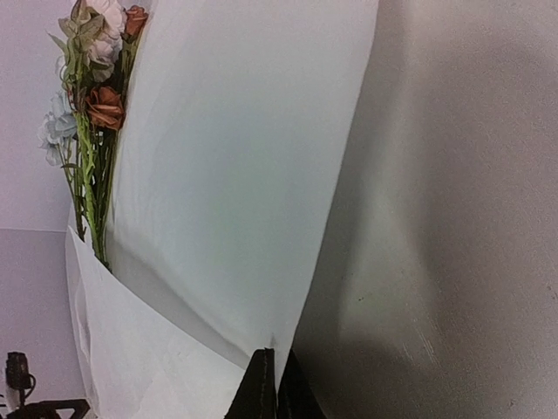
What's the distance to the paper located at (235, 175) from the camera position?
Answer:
It's roughly 0.122 metres from the lens.
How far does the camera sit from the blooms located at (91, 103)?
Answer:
It's roughly 0.221 metres from the lens.
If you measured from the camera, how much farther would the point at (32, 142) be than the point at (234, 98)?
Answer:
0.376 metres farther.
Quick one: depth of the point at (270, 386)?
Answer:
About 0.073 metres from the camera.
